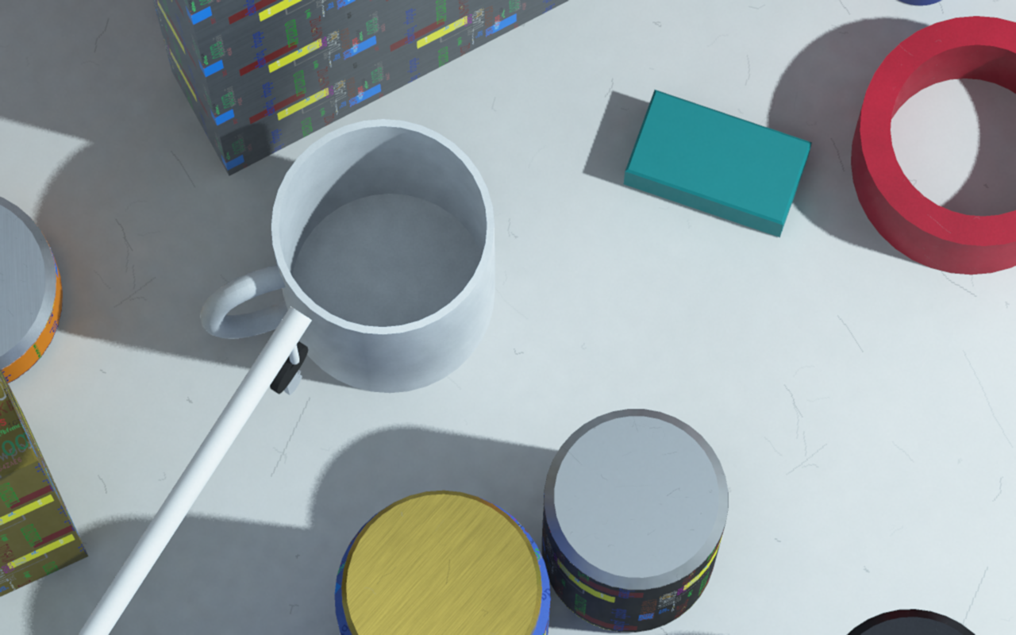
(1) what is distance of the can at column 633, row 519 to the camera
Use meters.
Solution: 1.63
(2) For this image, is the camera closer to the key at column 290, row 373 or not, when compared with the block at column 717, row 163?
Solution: yes
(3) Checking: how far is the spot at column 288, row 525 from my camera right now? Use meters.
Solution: 1.74
